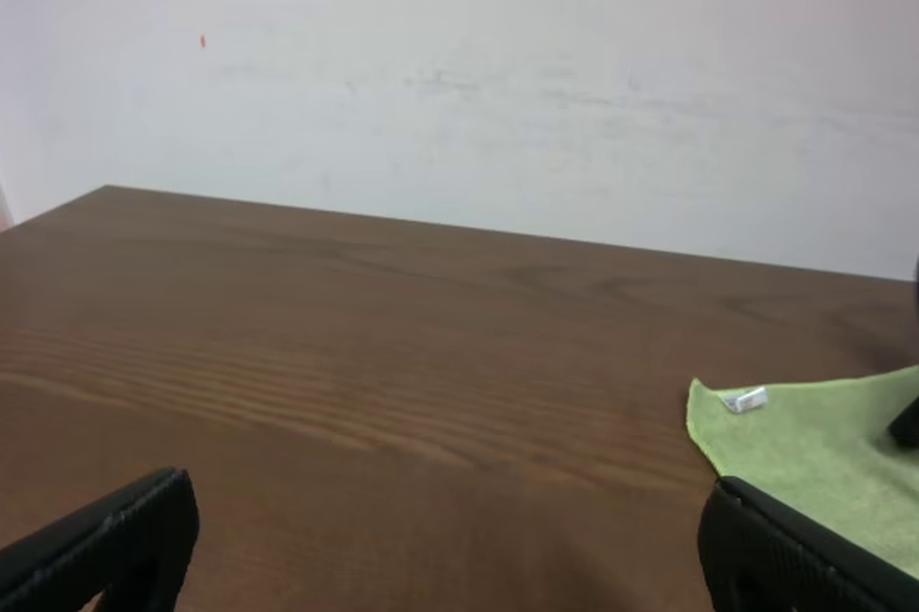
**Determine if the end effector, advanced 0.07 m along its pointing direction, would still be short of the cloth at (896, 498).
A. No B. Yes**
B

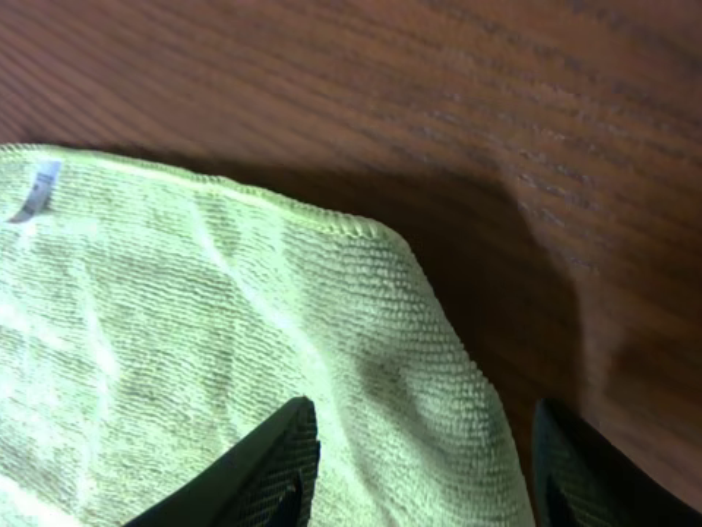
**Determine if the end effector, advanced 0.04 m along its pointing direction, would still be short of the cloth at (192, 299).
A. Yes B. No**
A

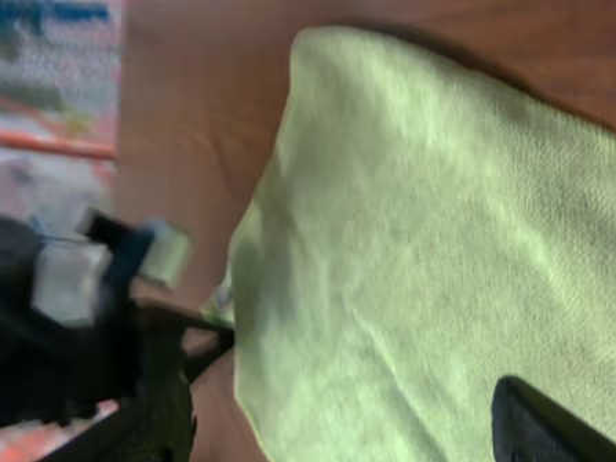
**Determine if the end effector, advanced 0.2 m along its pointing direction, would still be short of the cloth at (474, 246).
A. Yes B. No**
B

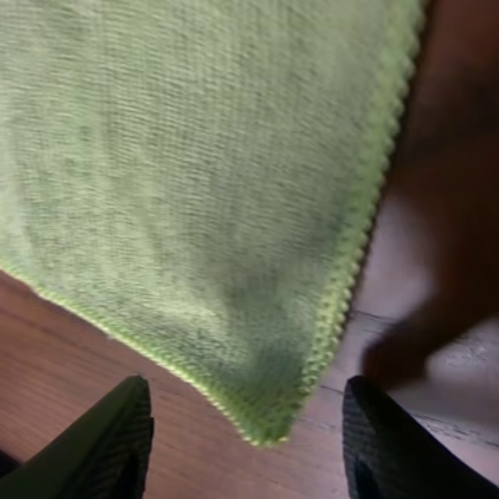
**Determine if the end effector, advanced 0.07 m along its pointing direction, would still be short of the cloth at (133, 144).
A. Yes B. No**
B

